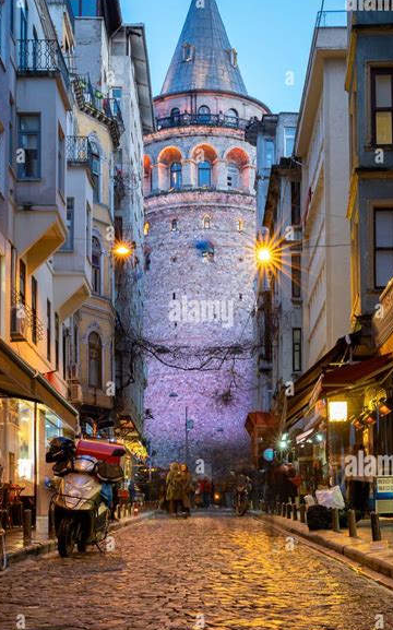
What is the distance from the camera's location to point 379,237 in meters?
26.1

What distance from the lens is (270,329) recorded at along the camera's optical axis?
61139 mm

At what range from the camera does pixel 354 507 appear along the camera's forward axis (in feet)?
76.9

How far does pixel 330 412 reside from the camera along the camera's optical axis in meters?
23.7

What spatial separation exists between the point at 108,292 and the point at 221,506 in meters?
25.2

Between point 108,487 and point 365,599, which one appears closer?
point 365,599

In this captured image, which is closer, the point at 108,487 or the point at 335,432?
the point at 108,487

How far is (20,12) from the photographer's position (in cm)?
2757

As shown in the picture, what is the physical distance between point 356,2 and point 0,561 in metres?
18.1

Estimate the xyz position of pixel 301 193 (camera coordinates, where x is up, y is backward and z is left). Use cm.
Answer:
(507, -4751, -441)

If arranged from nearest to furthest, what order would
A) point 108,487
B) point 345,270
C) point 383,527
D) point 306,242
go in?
1. point 108,487
2. point 383,527
3. point 345,270
4. point 306,242

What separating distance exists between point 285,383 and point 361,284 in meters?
20.2

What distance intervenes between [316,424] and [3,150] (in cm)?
1107

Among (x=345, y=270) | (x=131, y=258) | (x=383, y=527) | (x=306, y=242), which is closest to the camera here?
(x=383, y=527)

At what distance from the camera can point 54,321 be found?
3396 centimetres

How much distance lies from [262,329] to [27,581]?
5599cm

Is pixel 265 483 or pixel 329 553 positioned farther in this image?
pixel 265 483

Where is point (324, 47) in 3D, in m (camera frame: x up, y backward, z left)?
(8.17, -34.73, -3.92)

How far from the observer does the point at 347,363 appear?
938 inches

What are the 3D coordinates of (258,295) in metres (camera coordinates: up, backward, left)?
(1.25, -72.22, -3.94)

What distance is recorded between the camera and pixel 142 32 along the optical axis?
60.8m

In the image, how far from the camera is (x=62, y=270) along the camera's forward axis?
34.5 metres

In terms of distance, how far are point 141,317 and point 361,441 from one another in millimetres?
48807
